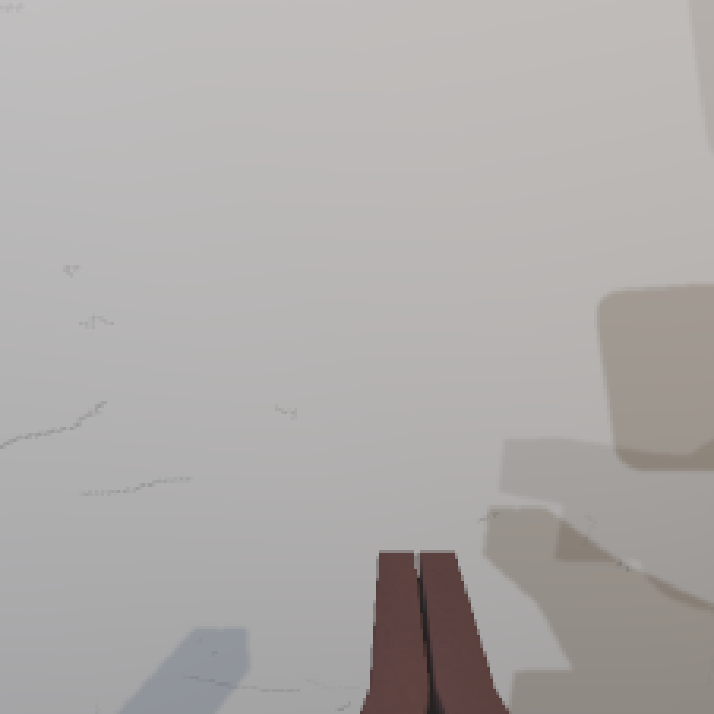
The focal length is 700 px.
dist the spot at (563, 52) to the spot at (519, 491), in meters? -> 0.088 m.
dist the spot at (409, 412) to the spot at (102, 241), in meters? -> 0.066 m.
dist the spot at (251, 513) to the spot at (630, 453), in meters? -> 0.084 m.
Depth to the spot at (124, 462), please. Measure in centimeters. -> 14.8 cm.
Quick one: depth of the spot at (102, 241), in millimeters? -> 125 mm.
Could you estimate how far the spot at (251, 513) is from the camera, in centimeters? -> 15.6 cm.
